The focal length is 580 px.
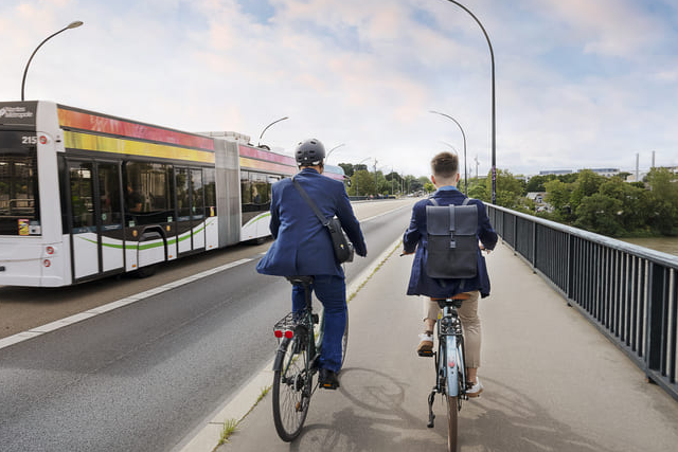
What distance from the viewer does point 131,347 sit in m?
5.96

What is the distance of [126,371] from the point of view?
17.0ft

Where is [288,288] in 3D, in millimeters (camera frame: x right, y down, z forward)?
(-836, 1048, 9584)

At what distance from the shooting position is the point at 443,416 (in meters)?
3.76

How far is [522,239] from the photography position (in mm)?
13121

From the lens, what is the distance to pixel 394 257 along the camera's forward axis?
44.9 ft

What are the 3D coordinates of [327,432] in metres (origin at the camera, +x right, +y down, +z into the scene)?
(-0.07, 1.29, 3.56)

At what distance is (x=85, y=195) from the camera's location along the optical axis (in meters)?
9.33

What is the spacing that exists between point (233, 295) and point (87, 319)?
7.37ft

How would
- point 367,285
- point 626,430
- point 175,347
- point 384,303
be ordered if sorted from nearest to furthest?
point 626,430 → point 175,347 → point 384,303 → point 367,285

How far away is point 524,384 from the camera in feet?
14.3

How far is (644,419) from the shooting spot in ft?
12.0

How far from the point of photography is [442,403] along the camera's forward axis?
3.98 m

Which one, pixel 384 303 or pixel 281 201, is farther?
pixel 384 303

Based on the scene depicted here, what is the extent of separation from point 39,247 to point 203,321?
317 centimetres

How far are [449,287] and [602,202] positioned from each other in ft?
241

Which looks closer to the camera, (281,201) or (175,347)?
(281,201)

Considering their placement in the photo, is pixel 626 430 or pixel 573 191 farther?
pixel 573 191

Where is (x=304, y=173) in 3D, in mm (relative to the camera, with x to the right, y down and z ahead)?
(-231, -355, 3899)

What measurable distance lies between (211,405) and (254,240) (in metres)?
14.7

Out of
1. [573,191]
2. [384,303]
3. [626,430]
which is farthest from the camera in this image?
[573,191]

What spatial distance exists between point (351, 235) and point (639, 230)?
2892 inches

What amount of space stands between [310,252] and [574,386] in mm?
2313
